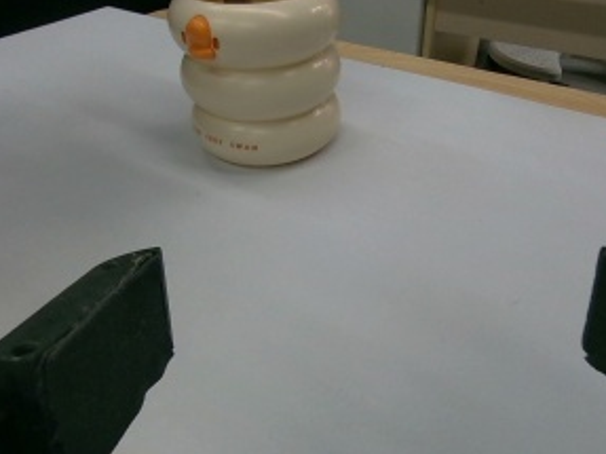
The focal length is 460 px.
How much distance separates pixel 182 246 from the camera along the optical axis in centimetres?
25.4

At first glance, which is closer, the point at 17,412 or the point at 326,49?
the point at 17,412

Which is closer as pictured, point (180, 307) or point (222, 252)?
point (180, 307)

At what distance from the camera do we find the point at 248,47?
0.828 feet

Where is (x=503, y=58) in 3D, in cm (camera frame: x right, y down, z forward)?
(79.2, -66.7, 176.2)

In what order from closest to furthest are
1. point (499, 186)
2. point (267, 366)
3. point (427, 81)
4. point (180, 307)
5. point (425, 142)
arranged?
1. point (267, 366)
2. point (180, 307)
3. point (499, 186)
4. point (425, 142)
5. point (427, 81)

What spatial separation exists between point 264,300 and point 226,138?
12.0 centimetres

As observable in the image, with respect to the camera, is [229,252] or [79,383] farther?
[229,252]

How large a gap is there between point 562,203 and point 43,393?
282mm

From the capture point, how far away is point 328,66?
0.932 ft

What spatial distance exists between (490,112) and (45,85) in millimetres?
390

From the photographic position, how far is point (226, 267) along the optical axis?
0.240 m

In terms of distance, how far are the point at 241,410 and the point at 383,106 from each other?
273 mm

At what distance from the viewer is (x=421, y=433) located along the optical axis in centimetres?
16.6

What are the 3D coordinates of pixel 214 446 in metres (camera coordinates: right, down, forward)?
(-0.032, 0.080, 0.168)

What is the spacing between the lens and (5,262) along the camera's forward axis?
0.251 m

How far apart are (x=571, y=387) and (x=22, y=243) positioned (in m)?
0.282

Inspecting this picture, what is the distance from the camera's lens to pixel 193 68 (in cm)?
27.7

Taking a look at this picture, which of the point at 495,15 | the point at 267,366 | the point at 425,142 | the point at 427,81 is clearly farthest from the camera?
the point at 495,15

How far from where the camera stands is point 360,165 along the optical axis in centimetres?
30.7

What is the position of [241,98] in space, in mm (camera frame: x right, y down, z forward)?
(-35, -75, 271)

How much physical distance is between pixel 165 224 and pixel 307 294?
99 mm

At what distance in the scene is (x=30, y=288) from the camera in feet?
0.773
